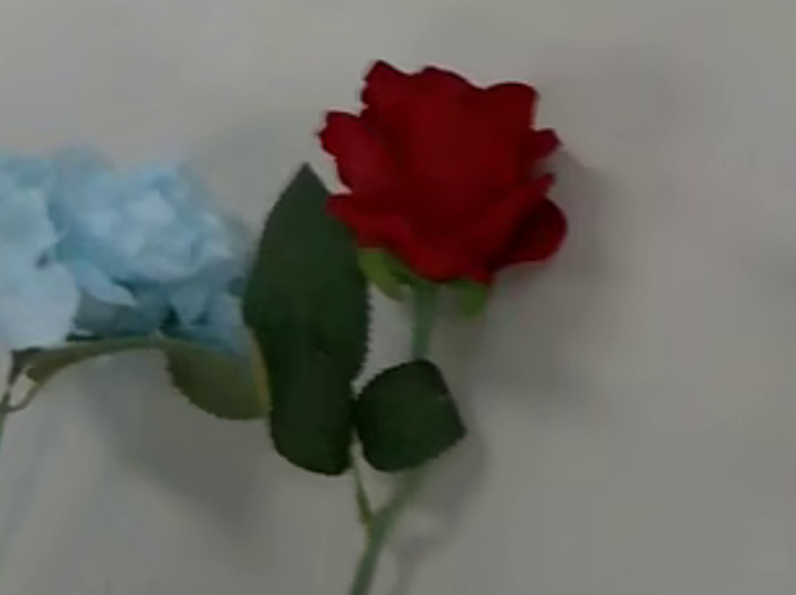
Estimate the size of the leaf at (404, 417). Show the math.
Physical size ~ 3.3 cm
Endpoints: (360, 439), (451, 394)
Size in pixels = sqrt((451 - 360)**2 + (439 - 394)**2) = 102 px
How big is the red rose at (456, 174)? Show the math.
Physical size ~ 6.6 cm
Endpoints: (338, 168), (552, 179)
Size in pixels = sqrt((552 - 338)**2 + (179 - 168)**2) = 214 px
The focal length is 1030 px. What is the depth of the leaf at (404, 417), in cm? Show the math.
Depth = focal length * physical size / size in pixels = 1030 * 3.3 / 102 = 33.3 cm
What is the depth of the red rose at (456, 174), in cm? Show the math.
Depth = focal length * physical size / size in pixels = 1030 * 6.6 / 214 = 31.8 cm
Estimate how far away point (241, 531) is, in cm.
37.4
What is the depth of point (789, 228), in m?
0.298
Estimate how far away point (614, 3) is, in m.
0.364
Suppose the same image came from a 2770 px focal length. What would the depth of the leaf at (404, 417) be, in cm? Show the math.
Depth = focal length * physical size / size in pixels = 2770 * 3.3 / 102 = 89.6 cm
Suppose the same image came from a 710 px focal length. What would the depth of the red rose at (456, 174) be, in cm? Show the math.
Depth = focal length * physical size / size in pixels = 710 * 6.6 / 214 = 21.9 cm
